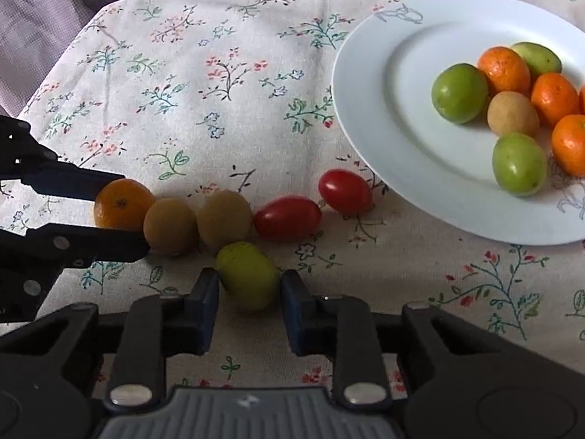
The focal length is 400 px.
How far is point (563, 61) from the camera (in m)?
0.193
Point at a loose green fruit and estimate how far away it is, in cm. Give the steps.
Location: (248, 275)
Edge pixels: (225, 246), (271, 303)
Size in pixels = √((271 − 225)² + (303 − 246)²) = 73 px
Real size ≈ 2.8 cm
Distance from the camera = focal length × real size / size in pixels = 400 × 2.8 / 73 = 15.3 cm
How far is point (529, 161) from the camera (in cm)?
14.1
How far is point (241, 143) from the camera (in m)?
0.232
